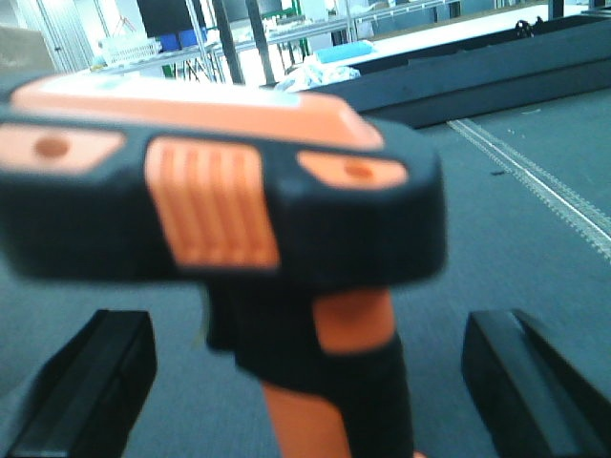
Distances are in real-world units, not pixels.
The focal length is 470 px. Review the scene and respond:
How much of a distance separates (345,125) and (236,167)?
0.097ft

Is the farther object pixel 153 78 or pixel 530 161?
pixel 530 161

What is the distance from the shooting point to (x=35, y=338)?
379mm

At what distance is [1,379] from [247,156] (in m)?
0.341

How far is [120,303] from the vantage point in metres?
0.399

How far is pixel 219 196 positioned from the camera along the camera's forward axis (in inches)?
3.61

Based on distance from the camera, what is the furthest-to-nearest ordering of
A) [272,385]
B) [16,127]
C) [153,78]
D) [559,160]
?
1. [559,160]
2. [272,385]
3. [153,78]
4. [16,127]

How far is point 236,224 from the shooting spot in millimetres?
94

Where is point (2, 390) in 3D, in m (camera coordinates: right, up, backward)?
(-0.211, -0.123, -0.330)

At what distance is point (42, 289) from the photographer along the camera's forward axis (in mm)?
456

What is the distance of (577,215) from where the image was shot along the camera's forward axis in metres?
0.368

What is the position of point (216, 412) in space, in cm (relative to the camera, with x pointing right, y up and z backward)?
(-5.0, -11.1, -26.6)

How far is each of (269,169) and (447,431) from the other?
18.5cm

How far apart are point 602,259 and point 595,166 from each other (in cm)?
16.2

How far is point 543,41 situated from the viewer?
0.633 m

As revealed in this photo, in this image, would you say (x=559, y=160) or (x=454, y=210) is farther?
(x=559, y=160)

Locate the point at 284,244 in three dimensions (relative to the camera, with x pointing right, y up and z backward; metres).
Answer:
(-0.004, -0.006, -0.097)

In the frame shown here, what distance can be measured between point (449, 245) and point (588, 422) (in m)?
0.299

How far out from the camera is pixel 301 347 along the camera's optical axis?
0.418 feet

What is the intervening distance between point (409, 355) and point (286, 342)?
16.6 cm

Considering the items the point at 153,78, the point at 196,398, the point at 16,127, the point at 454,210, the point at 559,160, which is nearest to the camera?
the point at 16,127

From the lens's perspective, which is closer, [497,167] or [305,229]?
[305,229]

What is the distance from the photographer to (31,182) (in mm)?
86
